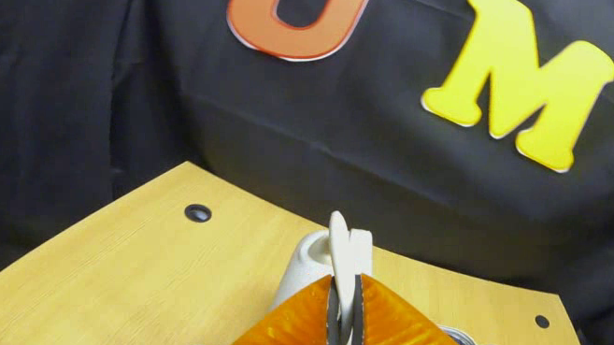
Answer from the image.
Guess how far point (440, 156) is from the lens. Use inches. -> 19.0 inches
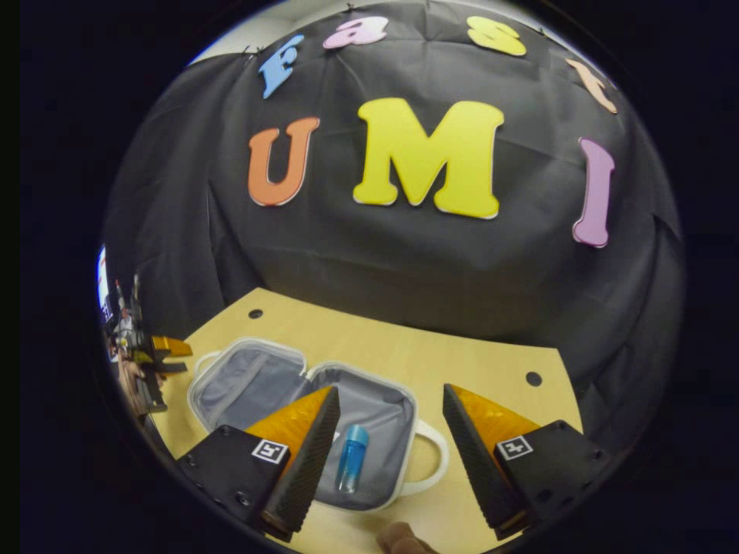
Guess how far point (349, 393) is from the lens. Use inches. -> 16.3 inches
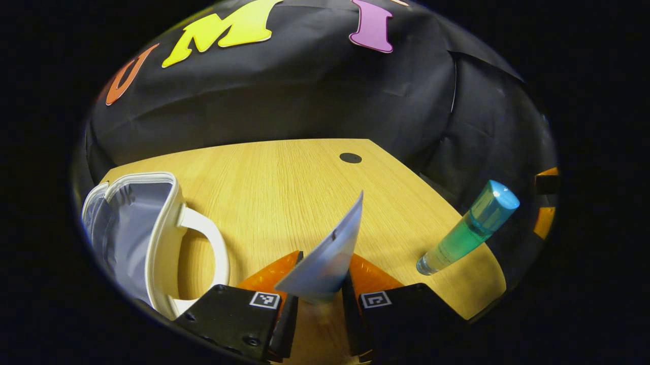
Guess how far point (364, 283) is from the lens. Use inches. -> 3.3 inches
